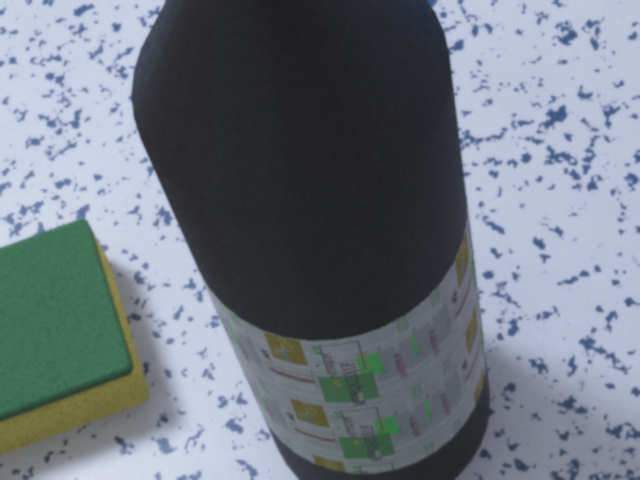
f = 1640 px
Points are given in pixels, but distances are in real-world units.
distance from the spot at pixel (x=545, y=182) to the spot at pixel (x=186, y=464)? -> It comes to 189 mm.
Estimate the distance between the camera and the spot at pixel (x=306, y=34). -> Roughly 400 mm from the viewpoint.
400 mm: is the spot at pixel (x=545, y=182) farther than that from the camera? -> yes
Is the spot at pixel (x=61, y=402) at a shallower depth than the spot at pixel (x=341, y=402)? -> no
Need depth of the spot at pixel (x=186, y=464) from the camera. -> Its depth is about 649 mm.
